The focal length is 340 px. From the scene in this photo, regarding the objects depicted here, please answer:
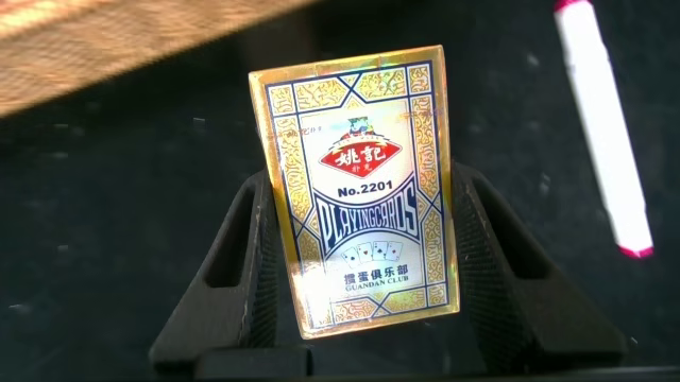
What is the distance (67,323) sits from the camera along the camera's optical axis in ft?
0.638

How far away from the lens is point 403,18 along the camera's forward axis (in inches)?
7.50

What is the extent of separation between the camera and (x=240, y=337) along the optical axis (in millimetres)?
66

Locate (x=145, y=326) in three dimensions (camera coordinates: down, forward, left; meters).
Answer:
(0.079, 0.196, 0.109)

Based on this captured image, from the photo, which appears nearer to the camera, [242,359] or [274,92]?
[242,359]

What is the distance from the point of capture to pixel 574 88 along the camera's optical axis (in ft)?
0.644

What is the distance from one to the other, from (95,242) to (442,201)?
0.190 metres

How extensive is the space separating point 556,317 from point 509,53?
17.5 cm

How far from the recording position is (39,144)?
187 mm

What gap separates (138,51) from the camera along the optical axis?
0.173 meters

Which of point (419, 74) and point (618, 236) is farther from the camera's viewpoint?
point (618, 236)

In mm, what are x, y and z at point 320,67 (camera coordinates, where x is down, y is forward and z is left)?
(-36, 100, 4)

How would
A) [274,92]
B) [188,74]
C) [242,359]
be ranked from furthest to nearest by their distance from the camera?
[188,74]
[274,92]
[242,359]

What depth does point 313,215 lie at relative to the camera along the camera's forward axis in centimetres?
10.9

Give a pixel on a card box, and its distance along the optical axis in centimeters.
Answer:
(359, 186), 10.8 centimeters

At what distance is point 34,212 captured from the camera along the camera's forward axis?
0.190 m

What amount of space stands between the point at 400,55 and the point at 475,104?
114mm
